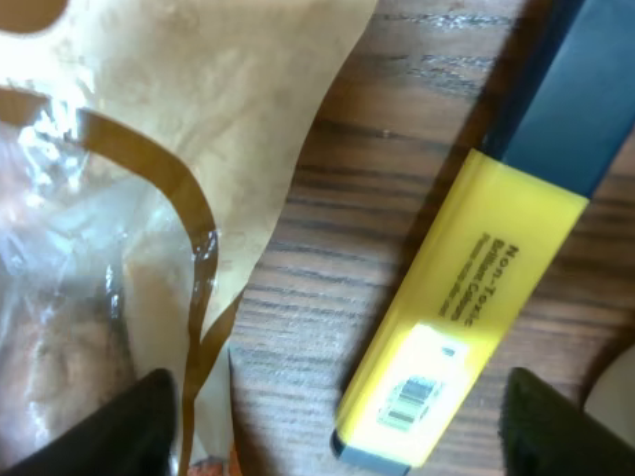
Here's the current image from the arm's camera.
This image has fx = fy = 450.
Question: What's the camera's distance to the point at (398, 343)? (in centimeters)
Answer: Its depth is about 9.6 centimeters.

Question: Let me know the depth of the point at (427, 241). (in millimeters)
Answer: Estimated at 92 millimeters.

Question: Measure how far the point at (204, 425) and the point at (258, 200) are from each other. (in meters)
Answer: About 0.061 meters.

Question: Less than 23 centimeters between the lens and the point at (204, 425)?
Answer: yes

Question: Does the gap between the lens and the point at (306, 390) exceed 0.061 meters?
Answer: yes

